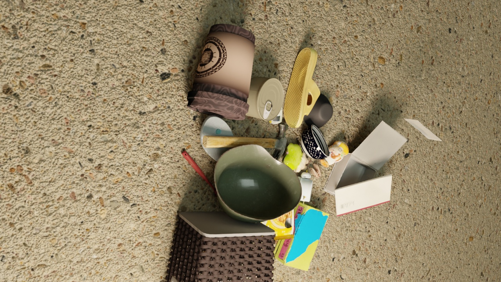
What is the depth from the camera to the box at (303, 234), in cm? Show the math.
Edge pixels: (311, 206), (288, 266)
Actual size across the line of sight ~ 22.4 cm
Size in pixels = sqrt((311 - 288)**2 + (266 - 206)**2) = 64 px
Focal length ~ 360 px
Depth = focal length * actual size / size in pixels = 360 * 22.4 / 64 = 126.0 cm
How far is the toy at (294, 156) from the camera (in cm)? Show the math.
Edge pixels: (299, 145), (291, 169)
Actual size across the line of sight ~ 8.5 cm
Size in pixels = sqrt((299 - 291)**2 + (169 - 145)**2) = 25 px
Depth = focal length * actual size / size in pixels = 360 * 8.5 / 25 = 122.4 cm
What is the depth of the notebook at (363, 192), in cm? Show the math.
Edge pixels: (335, 203), (391, 187)
Actual size across the line of sight ~ 21.2 cm
Size in pixels = sqrt((391 - 335)**2 + (203 - 187)**2) = 58 px
Depth = focal length * actual size / size in pixels = 360 * 21.2 / 58 = 131.6 cm
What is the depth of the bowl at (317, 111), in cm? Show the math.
Edge pixels: (327, 98), (308, 125)
Actual size across the line of sight ~ 11.5 cm
Size in pixels = sqrt((327 - 308)**2 + (125 - 98)**2) = 33 px
Depth = focal length * actual size / size in pixels = 360 * 11.5 / 33 = 125.5 cm
